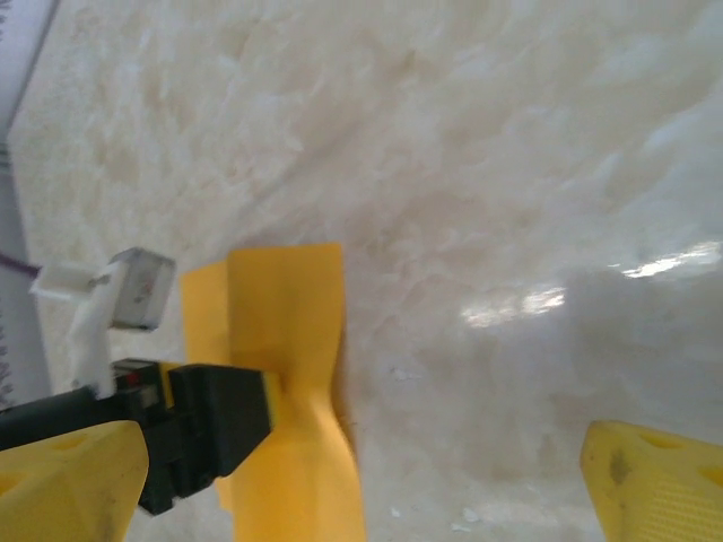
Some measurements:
| more distant of pixel (685, 490) / pixel (183, 147) | Pixel (183, 147) |
| line length pixel (702, 308) to pixel (95, 154) | 54.0 cm |
| distant one of pixel (205, 353), pixel (702, 308) | Pixel (205, 353) |
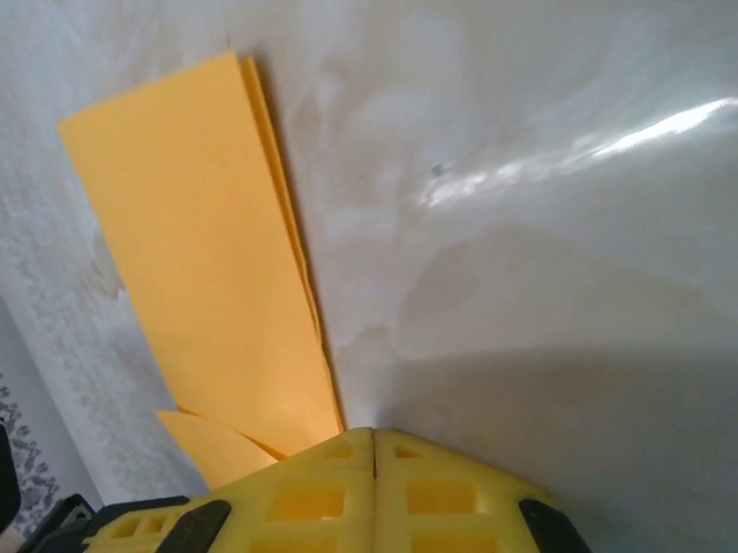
| more distant of pixel (103, 476) / pixel (403, 347) | Pixel (103, 476) |
| line length pixel (156, 60) to pixel (50, 529) | 21.3 cm |
| distant one of pixel (50, 529), pixel (156, 60) | Pixel (50, 529) |
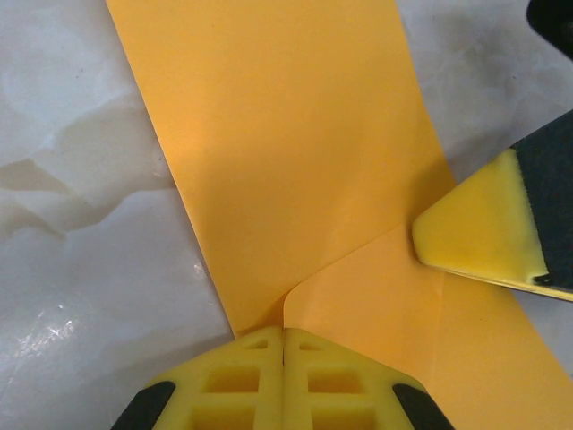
| more distant of pixel (412, 152) / pixel (42, 60) | Pixel (412, 152) |
| line length pixel (42, 60) to pixel (309, 61) | 7.6 cm |
| distant one of pixel (466, 69), pixel (447, 392) | Pixel (466, 69) |
